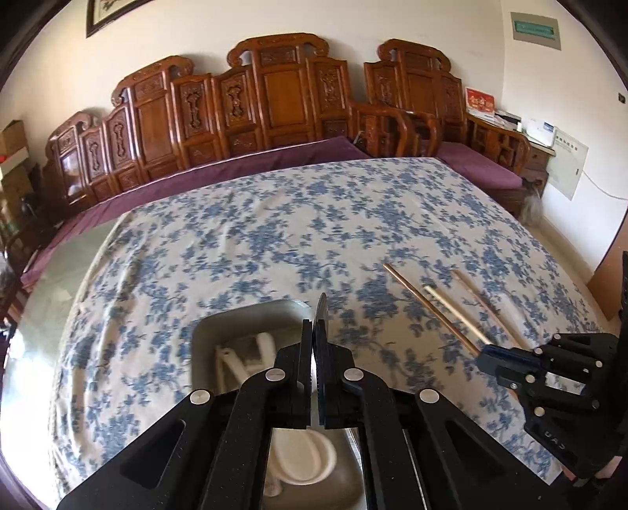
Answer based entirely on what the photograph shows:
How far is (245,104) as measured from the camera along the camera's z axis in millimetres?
970

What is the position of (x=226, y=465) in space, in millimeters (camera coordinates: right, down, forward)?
(-21, 47, 40)

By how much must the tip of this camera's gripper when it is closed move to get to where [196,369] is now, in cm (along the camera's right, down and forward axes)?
(-10.9, 6.1, 6.1)

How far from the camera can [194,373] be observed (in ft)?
0.608

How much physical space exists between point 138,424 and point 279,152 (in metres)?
1.121

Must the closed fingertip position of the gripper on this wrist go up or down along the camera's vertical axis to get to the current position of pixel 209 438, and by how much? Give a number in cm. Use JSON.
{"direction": "down", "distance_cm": 1.7}

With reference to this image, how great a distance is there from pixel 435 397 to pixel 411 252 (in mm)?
314

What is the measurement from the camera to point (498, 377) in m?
0.121

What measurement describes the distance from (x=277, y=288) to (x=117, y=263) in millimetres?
370

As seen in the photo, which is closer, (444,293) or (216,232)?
(444,293)

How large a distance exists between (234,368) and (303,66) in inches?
51.84

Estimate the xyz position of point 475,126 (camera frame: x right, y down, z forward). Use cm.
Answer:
(100.5, -87.4, 105.2)

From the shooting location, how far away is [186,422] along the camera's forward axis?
5.3 cm

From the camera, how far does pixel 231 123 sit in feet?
3.296

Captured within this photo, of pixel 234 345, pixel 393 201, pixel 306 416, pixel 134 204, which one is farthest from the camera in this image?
pixel 134 204

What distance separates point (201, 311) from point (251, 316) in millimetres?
103

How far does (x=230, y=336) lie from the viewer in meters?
0.247

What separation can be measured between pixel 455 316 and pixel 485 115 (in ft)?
5.634

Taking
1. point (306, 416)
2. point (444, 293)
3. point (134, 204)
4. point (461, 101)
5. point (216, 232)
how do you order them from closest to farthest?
point (306, 416), point (444, 293), point (216, 232), point (134, 204), point (461, 101)

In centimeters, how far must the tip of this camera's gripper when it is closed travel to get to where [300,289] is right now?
18.4

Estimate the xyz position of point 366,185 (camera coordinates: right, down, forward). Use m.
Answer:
(0.118, -0.182, 0.510)

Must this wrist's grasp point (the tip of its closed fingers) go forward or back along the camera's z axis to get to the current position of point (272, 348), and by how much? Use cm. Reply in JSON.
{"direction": "forward", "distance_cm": 10.3}

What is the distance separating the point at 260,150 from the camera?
1.111 metres

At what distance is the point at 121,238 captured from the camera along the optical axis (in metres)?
0.434

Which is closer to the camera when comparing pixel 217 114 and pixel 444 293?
pixel 444 293

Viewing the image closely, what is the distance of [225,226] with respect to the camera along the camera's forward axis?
0.429 metres
